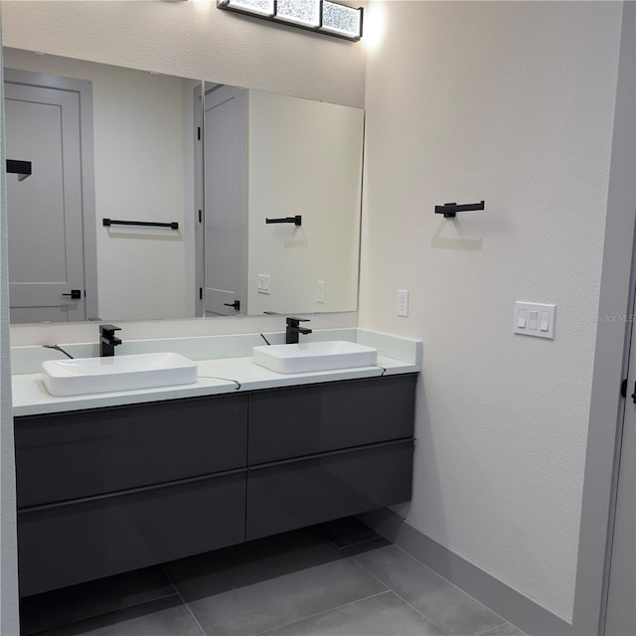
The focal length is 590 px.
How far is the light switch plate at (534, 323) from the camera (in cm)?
195.8
